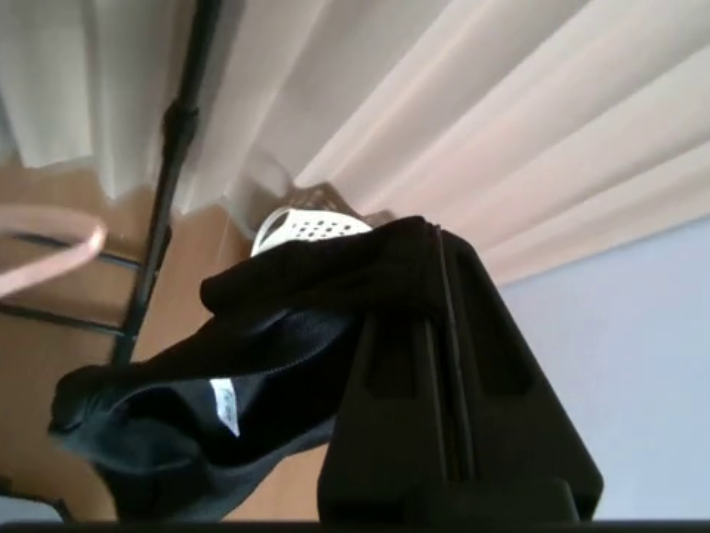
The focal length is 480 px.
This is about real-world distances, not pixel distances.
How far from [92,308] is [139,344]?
0.126m

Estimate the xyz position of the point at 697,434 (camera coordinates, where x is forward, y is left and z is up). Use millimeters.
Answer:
(812, -623, -306)

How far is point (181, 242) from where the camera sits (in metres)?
1.225

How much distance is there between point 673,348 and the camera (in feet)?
2.893

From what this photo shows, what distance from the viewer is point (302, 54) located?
0.789 m

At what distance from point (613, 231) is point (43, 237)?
1278 mm

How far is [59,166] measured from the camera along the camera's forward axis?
1128 mm

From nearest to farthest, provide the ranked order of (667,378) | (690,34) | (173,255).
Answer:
(690,34) < (667,378) < (173,255)

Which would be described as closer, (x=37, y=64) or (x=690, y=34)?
(x=690, y=34)

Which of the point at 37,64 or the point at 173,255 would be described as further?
the point at 173,255

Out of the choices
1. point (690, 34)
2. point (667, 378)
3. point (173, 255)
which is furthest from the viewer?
point (173, 255)

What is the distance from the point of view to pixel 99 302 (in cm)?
109.8

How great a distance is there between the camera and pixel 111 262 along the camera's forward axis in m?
1.130

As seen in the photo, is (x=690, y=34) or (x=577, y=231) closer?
(x=690, y=34)

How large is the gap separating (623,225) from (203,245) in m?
1.021

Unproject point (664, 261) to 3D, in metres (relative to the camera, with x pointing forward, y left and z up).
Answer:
(0.941, -0.647, 0.011)

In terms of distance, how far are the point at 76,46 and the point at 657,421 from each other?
4.182ft

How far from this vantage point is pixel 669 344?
89.2 cm

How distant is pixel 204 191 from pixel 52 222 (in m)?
0.341

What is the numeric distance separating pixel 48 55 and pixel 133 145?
29.1 cm

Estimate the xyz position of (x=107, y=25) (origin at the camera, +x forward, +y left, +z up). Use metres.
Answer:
(0.794, 0.398, 0.388)

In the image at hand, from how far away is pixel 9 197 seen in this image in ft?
3.490

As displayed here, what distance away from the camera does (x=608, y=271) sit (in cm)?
105.1
